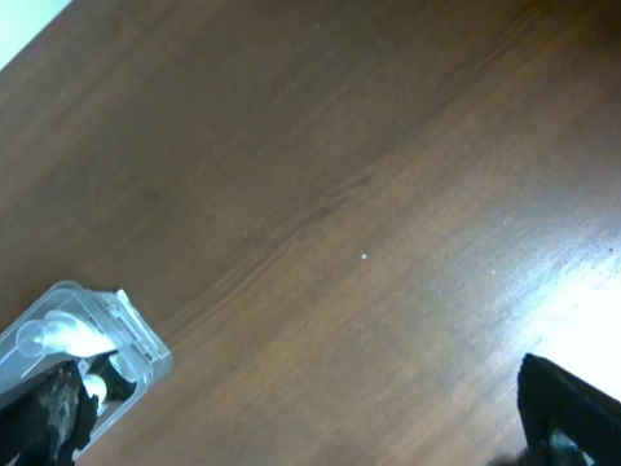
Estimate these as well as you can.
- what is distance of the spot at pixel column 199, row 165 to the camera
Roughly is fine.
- It's 48 cm away.
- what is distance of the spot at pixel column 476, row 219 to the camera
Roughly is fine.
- It's 46 cm away.
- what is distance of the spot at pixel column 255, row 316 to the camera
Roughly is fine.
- It's 46 cm away.
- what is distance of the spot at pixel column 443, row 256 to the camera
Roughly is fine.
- It's 45 cm away.
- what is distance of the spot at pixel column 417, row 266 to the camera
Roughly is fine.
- It's 46 cm away.
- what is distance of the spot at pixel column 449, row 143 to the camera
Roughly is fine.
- It's 46 cm away.
